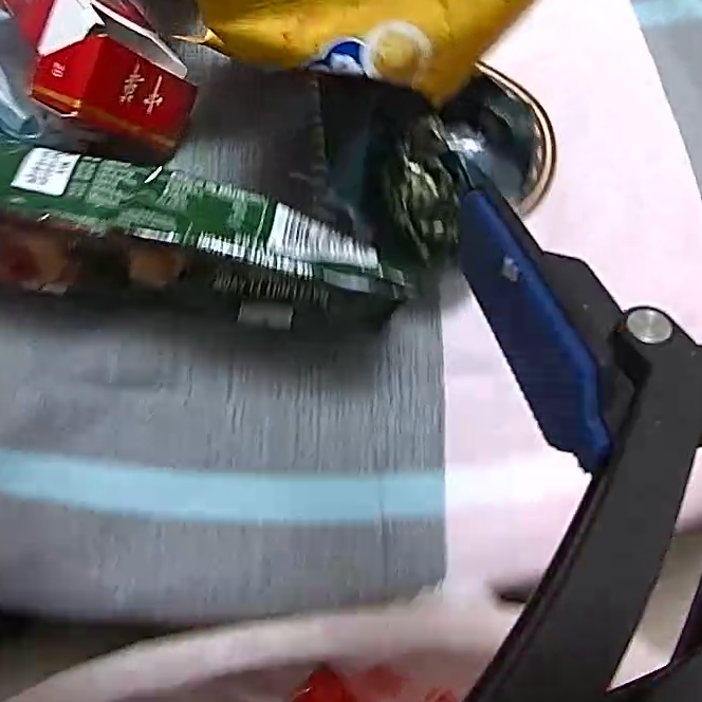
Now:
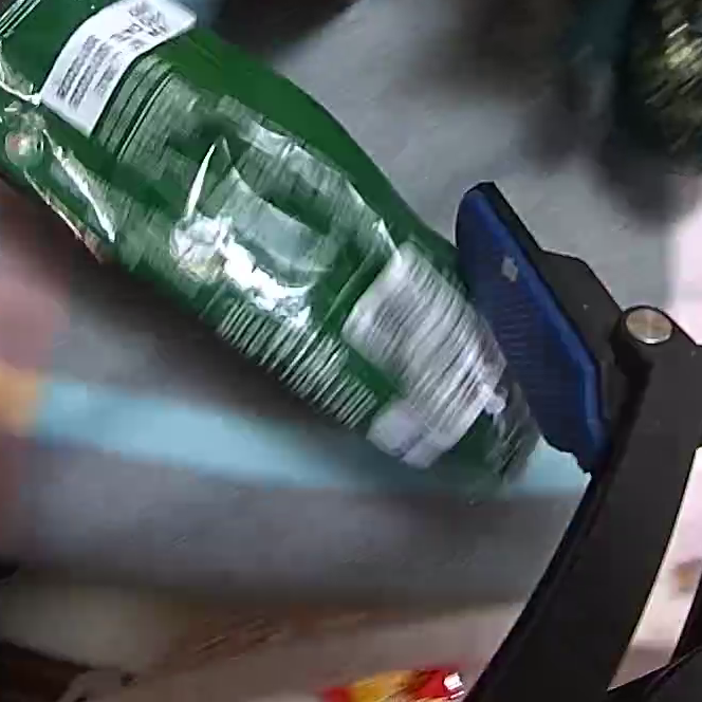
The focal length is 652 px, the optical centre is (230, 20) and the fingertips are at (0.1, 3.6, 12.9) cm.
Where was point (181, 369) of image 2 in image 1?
[58, 430]
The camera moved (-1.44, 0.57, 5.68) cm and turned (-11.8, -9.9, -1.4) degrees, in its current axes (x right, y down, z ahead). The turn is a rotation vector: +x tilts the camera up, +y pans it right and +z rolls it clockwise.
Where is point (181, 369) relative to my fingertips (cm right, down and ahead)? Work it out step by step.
Match in image 1: (58, 430)
Lens distortion: too large to triangulate
Depth ≈ 13.5 cm
Right of the camera ≈ -1.1 cm
Down from the camera ≈ 8.1 cm
Offset = (right, down, depth) - fingertips = (-1.1, 8.1, 13.5) - (0.1, 3.6, 12.9) = (-1.2, 4.5, 0.6) cm
Between the fingers? no
